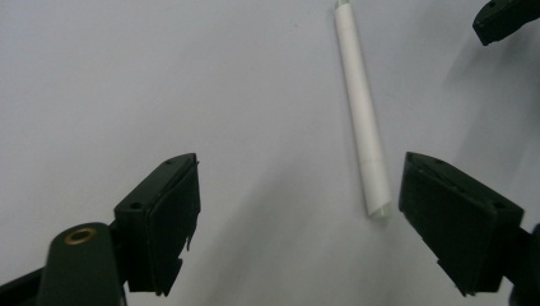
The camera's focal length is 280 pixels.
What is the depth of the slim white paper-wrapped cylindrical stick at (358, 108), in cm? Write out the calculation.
Actual span ≈ 1.3 cm
Opposite edges: (350, 110), (372, 107)
Apparent span = sqrt((372 - 350)^2 + (110 - 107)^2) = 22 px
Depth = focal length * actual span / apparent span = 280 * 1.3 / 22 = 16.5 cm
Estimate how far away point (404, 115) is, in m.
0.164
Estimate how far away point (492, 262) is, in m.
0.065
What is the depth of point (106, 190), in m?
0.155
